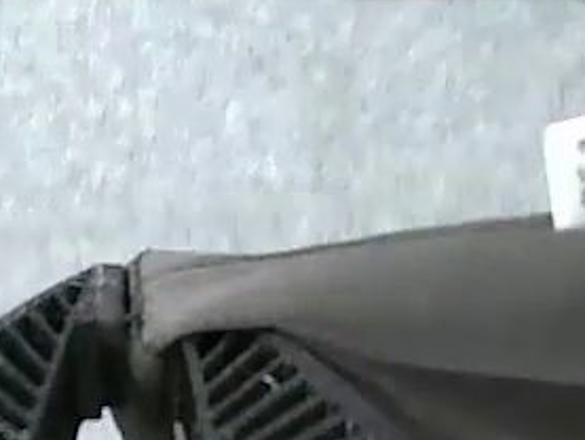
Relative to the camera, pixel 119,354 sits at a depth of 0.116 m.
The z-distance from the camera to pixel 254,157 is 0.328 m.
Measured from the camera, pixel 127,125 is 0.338 m away.
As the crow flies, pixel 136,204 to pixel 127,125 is 0.033 m.
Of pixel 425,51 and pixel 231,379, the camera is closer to pixel 231,379.
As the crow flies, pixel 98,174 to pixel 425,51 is 0.124 m.
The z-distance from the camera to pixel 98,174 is 0.328 m.
